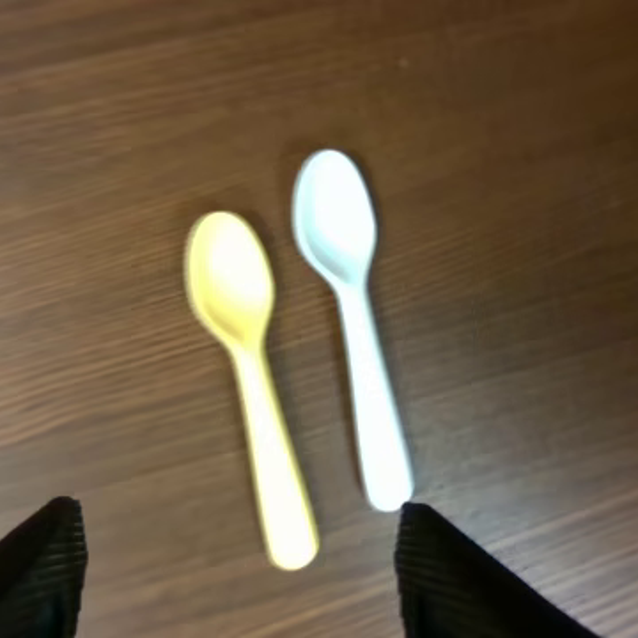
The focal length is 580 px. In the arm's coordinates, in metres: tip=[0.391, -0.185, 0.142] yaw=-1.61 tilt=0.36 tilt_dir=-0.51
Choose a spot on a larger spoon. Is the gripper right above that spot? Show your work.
Larger spoon: pixel (334, 213)
Going straight down, the gripper lands at: (181, 360)
Gap right in the picture ≈ 0.062 m
Gap up in the picture ≈ 0.062 m
Picture right, in the arm's axes = (cos(yaw), sin(yaw)) = (cos(-1.61), sin(-1.61)) = (-0.039, -0.999)
Picture up, in the arm's axes = (-sin(yaw), cos(yaw)) = (0.999, -0.039)
Move = gap right * picture right + gap up * picture up = 0.062 * (-0.039, -0.999) + 0.062 * (0.999, -0.039) = (0.060, -0.064) m
Target = tip + move = (0.391, -0.185) + (0.060, -0.064) = (0.451, -0.249) m
Distance to move = sqrt(0.060^2 + (-0.064)^2) = 0.088 m
Lined up (within 0.02 m)? 0.088 >= 0.02, so no
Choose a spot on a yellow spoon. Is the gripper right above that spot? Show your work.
Yellow spoon: pixel (231, 286)
Going straight down, the gripper lands at: (181, 360)
Gap right in the picture ≈ 0.020 m
Gap up in the picture ≈ 0.033 m
Picture right, in the arm's axes = (cos(yaw), sin(yaw)) = (cos(-1.61), sin(-1.61)) = (-0.039, -0.999)
Picture up, in the arm's axes = (-sin(yaw), cos(yaw)) = (0.999, -0.039)
Move = gap right * picture right + gap up * picture up = 0.020 * (-0.039, -0.999) + 0.033 * (0.999, -0.039) = (0.032, -0.021) m
Target = tip + move = (0.391, -0.185) + (0.032, -0.021) = (0.423, -0.206) m
Distance to move = sqrt(0.032^2 + (-0.021)^2) = 0.038 m
Lined up (within 0.02 m)? 0.038 >= 0.02, so no
